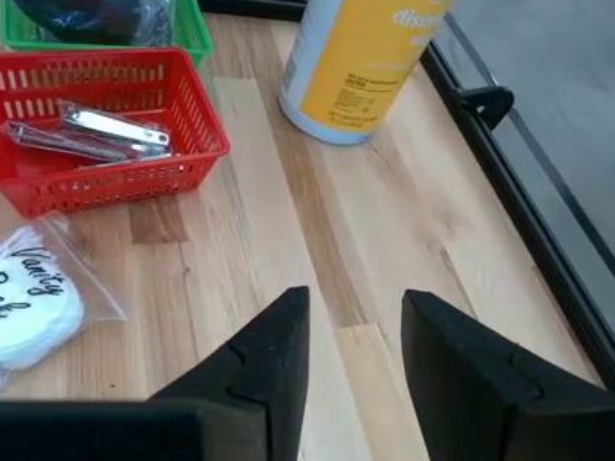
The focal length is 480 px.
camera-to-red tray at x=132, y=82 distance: 15.1 inches
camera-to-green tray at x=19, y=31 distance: 14.2 inches
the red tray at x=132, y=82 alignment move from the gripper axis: Left 6.1 inches, then up 1.1 inches
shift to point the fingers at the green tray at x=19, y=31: Left 9.2 inches, then up 2.6 inches
